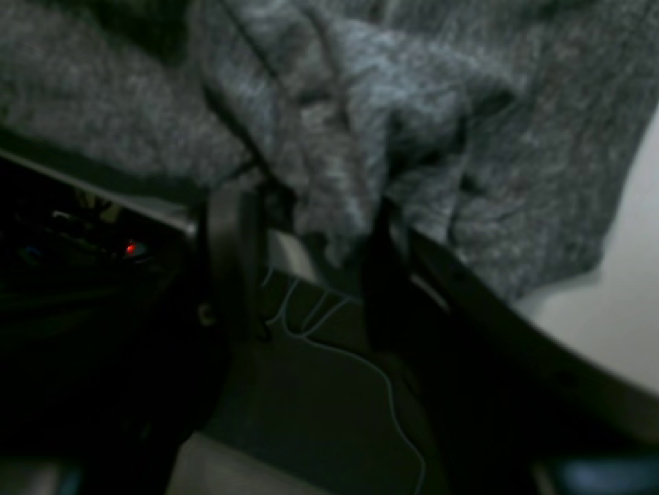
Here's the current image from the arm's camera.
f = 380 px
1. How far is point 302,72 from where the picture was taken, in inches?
3.8 in
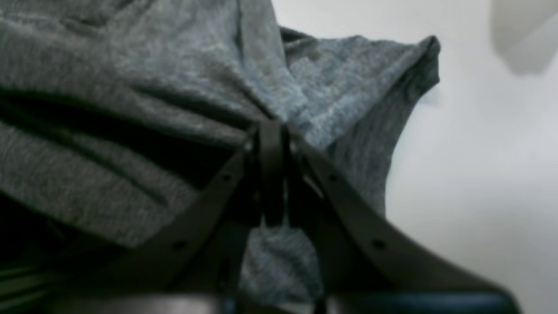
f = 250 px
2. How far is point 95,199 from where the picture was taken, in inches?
6.0 in
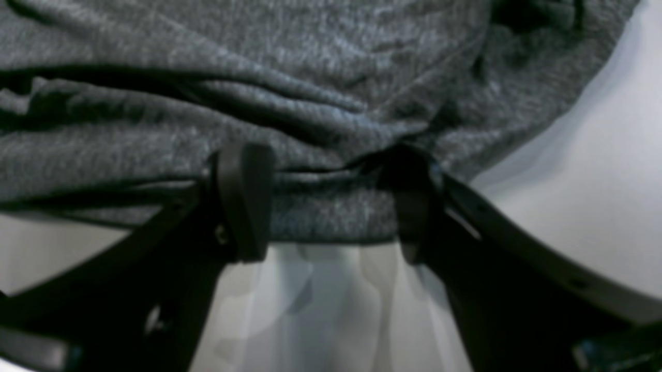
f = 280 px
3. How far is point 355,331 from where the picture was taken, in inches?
4.7 in
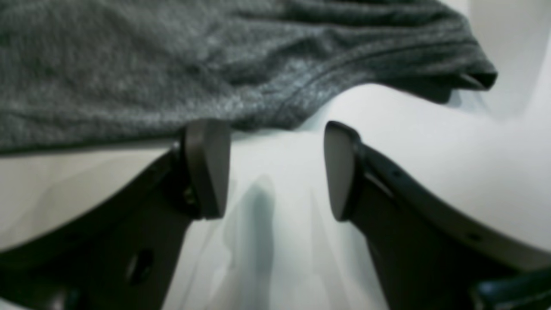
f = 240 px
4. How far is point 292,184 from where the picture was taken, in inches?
5.9 in
